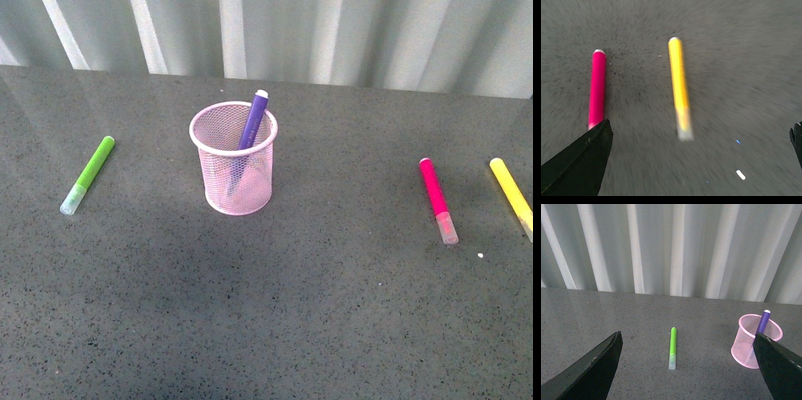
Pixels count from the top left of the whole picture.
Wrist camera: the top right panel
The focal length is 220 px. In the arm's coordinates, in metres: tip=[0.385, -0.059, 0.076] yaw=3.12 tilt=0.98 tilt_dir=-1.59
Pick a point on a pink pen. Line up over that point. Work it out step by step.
Pink pen: at (598, 87)
Going straight down, the gripper lands at: (685, 163)
Offset right in the image ≈ -0.108 m
Offset up in the image ≈ 0.084 m
Image right, in the arm's axes = (cos(yaw), sin(yaw)) = (cos(3.12), sin(3.12)) = (-1.000, 0.022)
Image up, in the arm's axes = (-sin(yaw), cos(yaw)) = (-0.022, -1.000)
Move = offset right · image right + offset up · image up = -0.108 · (-1.000, 0.022) + 0.084 · (-0.022, -1.000) = (0.106, -0.086) m
Goal = tip + move = (0.385, -0.059) + (0.106, -0.086) = (0.491, -0.145) m
Length of the move = √(0.106² + (-0.086)²) = 0.136 m
Lined up to begin with (within 0.02 m)? 0.136 ≥ 0.02, so no
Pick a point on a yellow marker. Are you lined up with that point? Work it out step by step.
Yellow marker: at (680, 80)
Going straight down, the gripper lands at: (685, 163)
Offset right in the image ≈ -0.007 m
Offset up in the image ≈ 0.097 m
Image right, in the arm's axes = (cos(yaw), sin(yaw)) = (cos(3.12), sin(3.12)) = (-1.000, 0.022)
Image up, in the arm's axes = (-sin(yaw), cos(yaw)) = (-0.022, -1.000)
Move = offset right · image right + offset up · image up = -0.007 · (-1.000, 0.022) + 0.097 · (-0.022, -1.000) = (0.005, -0.097) m
Goal = tip + move = (0.385, -0.059) + (0.005, -0.097) = (0.390, -0.156) m
Length of the move = √(0.005² + (-0.097)²) = 0.097 m
Lined up (within 0.02 m)? 0.097 ≥ 0.02, so no
